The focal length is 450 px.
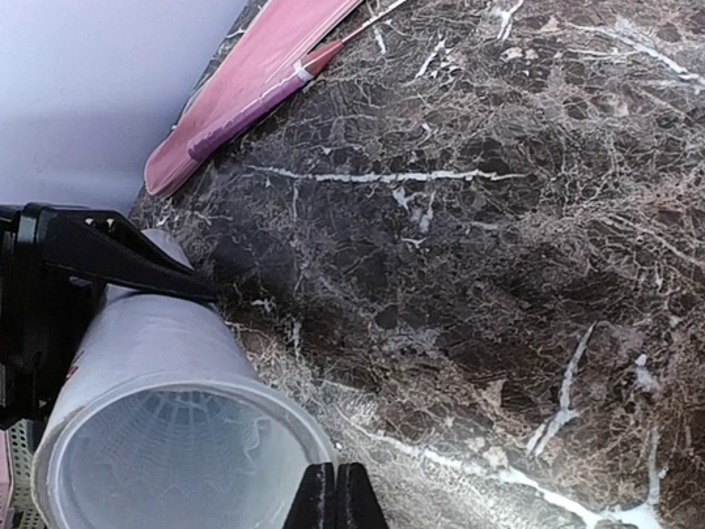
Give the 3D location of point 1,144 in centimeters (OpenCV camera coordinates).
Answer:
(-49.3, -16.8, 48.1)

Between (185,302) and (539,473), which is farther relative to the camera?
(539,473)

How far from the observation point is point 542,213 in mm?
235

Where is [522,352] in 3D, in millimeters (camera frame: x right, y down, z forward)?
(89, 46, 220)

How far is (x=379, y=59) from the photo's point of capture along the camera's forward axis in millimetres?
359

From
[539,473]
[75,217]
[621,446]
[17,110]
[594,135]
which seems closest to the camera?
[75,217]

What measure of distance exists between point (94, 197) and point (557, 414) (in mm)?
671

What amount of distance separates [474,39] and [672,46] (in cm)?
14.8

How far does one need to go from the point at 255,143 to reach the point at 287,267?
0.160 metres

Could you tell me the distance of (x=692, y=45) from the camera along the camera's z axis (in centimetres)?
19.3

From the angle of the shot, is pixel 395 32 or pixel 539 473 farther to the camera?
pixel 395 32

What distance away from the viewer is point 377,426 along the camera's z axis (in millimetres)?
259

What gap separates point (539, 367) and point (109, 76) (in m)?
0.655

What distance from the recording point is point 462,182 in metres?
0.274

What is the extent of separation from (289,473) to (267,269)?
26.7 cm

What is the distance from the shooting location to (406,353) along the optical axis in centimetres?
26.3

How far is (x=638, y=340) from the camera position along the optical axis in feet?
0.603

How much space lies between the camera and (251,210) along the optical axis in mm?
407

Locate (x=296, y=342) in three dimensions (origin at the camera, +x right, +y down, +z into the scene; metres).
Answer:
(-0.041, 0.057, 0.321)

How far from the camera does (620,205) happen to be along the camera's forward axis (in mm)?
207

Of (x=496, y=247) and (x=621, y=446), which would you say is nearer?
(x=621, y=446)

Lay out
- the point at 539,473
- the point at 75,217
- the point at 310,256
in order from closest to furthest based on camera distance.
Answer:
the point at 75,217 < the point at 539,473 < the point at 310,256

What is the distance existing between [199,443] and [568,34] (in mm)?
310
